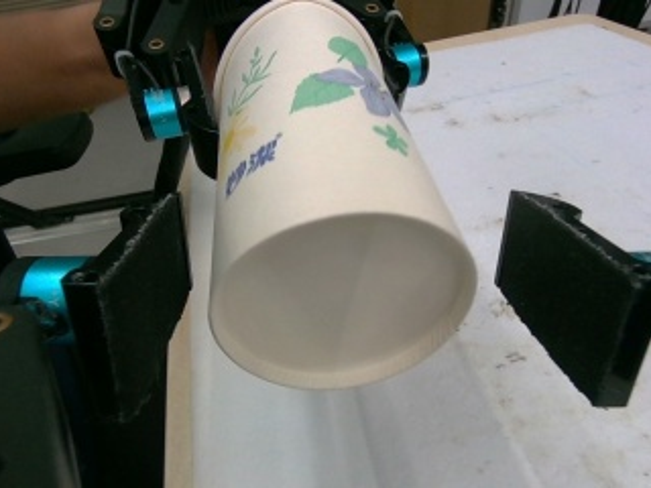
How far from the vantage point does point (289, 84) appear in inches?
4.04

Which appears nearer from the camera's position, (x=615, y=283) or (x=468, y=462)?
(x=615, y=283)

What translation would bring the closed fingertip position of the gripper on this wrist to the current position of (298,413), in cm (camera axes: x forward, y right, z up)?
(9.8, -1.8, -7.5)

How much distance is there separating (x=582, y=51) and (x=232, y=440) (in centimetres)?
53.4

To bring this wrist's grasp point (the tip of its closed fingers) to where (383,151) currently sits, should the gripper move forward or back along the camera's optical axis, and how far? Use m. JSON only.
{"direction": "back", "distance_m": 0.024}

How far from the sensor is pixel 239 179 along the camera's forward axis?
85 mm

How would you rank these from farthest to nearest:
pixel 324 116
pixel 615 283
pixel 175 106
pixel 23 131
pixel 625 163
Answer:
pixel 23 131 > pixel 625 163 > pixel 175 106 > pixel 324 116 > pixel 615 283

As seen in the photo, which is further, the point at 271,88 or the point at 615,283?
the point at 271,88

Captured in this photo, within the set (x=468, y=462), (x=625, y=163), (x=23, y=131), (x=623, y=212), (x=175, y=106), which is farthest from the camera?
(x=23, y=131)

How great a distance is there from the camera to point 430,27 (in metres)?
1.785

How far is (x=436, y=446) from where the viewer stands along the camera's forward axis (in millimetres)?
194

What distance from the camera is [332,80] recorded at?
10.2cm

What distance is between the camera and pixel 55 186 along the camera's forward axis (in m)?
1.497

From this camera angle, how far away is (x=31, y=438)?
0.048 m

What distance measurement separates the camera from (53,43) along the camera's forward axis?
272 mm

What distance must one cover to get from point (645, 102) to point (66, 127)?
1.677ft

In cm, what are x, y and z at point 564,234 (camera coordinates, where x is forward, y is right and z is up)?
(7.7, 4.1, 0.2)

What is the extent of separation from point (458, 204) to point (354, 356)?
23.6 cm

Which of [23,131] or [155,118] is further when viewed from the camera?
[23,131]

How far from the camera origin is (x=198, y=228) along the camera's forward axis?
0.327 m

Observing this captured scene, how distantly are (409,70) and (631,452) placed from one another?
0.583 ft

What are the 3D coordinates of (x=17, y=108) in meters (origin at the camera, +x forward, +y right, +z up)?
(0.301, -0.217, 0.095)

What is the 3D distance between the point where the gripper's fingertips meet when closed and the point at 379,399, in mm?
122

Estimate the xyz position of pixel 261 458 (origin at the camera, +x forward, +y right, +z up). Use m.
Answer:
(0.196, -0.029, -0.096)

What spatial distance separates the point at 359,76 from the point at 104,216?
4.699 ft

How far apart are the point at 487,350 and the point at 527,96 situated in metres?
0.303

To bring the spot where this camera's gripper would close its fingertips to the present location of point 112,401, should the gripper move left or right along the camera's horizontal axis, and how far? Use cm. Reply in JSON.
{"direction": "left", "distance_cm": 4.1}
